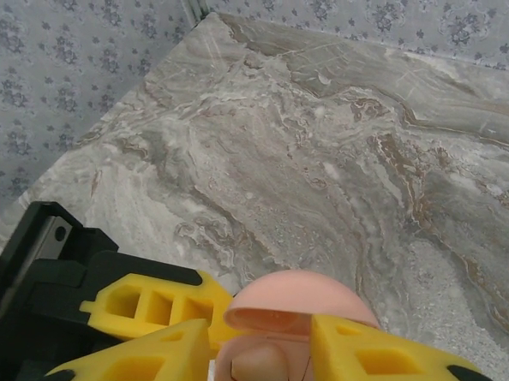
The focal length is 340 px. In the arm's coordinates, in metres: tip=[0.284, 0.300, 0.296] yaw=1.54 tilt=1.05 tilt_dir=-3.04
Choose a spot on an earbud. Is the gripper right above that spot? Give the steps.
Earbud: pixel (259, 368)
Going straight down, the gripper lands at: (267, 339)
Gap right in the image ≈ -0.003 m
Gap up in the image ≈ -0.008 m
Image right, in the arm's axes = (cos(yaw), sin(yaw)) = (cos(1.54), sin(1.54)) = (0.031, 1.000)
Image up, in the arm's axes = (-sin(yaw), cos(yaw)) = (-1.000, 0.031)
Move = gap right * image right + gap up * image up = -0.003 * (0.031, 1.000) + (-0.008) * (-1.000, 0.031) = (0.008, -0.003) m
Goal = tip + move = (0.284, 0.300) + (0.008, -0.003) = (0.292, 0.297) m
Length of the move = sqrt(0.008^2 + (-0.003)^2) = 0.009 m
Lined up (within 0.02 m)? 0.009 < 0.02, so yes
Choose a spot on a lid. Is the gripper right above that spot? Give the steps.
Lid: pixel (278, 303)
Going straight down, the gripper lands at: (267, 339)
Gap right in the image ≈ 0.006 m
Gap up in the image ≈ 0.007 m
Image right, in the arm's axes = (cos(yaw), sin(yaw)) = (cos(1.54), sin(1.54)) = (0.031, 1.000)
Image up, in the arm's axes = (-sin(yaw), cos(yaw)) = (-1.000, 0.031)
Move = gap right * image right + gap up * image up = 0.006 * (0.031, 1.000) + 0.007 * (-1.000, 0.031) = (-0.007, 0.006) m
Goal = tip + move = (0.284, 0.300) + (-0.007, 0.006) = (0.277, 0.306) m
Length of the move = sqrt((-0.007)^2 + 0.006^2) = 0.009 m
Lined up (within 0.02 m)? 0.009 < 0.02, so yes
